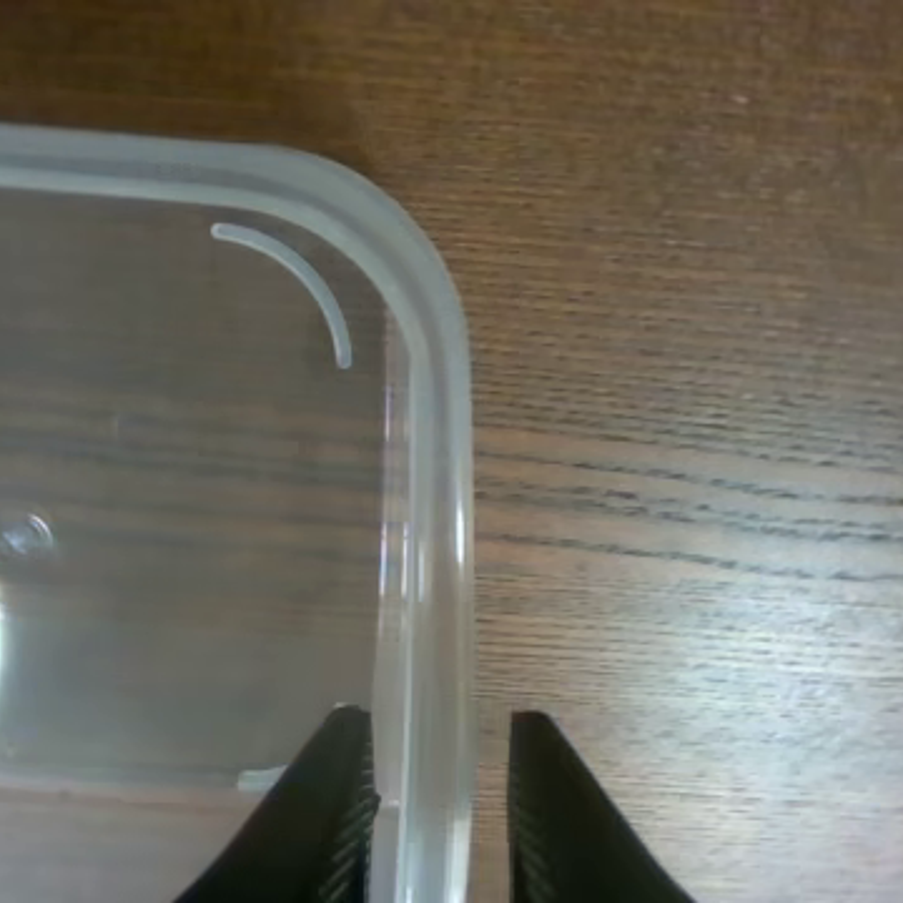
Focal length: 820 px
<question>What planar move lines the claw up with the container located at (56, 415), no forward motion, in cm? No need to be exact. Digits only. Positive means right and up.</question>
<answer>-8, +0</answer>
<question>How far does the hand have to reach forward to get level with the container, in cm? No need to be exact. Digits only.</question>
<answer>10</answer>
